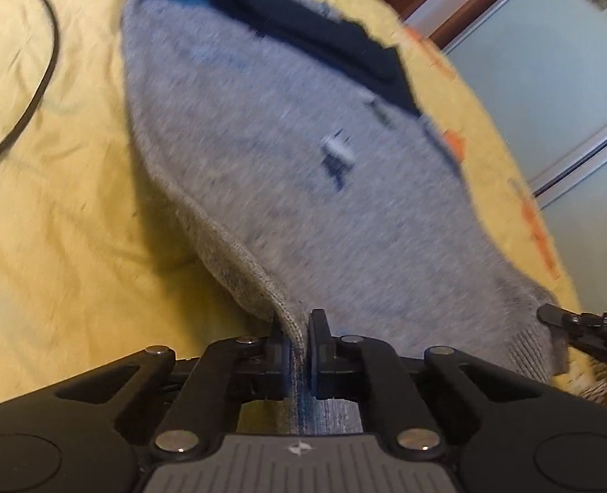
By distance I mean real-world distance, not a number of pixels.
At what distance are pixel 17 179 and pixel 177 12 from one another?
213 millimetres

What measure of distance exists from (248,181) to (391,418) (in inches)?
7.59

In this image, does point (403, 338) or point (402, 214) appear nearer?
point (403, 338)

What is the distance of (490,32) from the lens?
1342 mm

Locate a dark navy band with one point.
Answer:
(283, 4)

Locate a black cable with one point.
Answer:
[56,33]

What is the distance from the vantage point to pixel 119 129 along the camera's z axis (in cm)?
19.8

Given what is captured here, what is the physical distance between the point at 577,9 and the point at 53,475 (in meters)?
1.634

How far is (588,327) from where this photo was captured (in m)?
0.317

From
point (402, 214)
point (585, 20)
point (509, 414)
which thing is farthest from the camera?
point (585, 20)

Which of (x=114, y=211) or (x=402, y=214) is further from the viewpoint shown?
(x=402, y=214)

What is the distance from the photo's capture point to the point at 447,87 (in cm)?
76.5

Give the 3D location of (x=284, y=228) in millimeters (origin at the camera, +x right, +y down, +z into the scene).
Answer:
(-11, -11, 241)

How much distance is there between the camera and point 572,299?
2.094ft

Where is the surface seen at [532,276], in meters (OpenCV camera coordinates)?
(0.335, 0.048, 0.537)

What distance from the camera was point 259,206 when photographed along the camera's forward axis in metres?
0.237

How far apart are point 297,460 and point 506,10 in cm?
174.7

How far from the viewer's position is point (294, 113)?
314mm

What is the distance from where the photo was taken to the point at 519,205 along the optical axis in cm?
67.4

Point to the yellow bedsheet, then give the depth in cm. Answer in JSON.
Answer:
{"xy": [3, 185], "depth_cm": 14.0}

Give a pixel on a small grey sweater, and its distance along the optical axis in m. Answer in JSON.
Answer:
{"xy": [283, 163], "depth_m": 0.270}
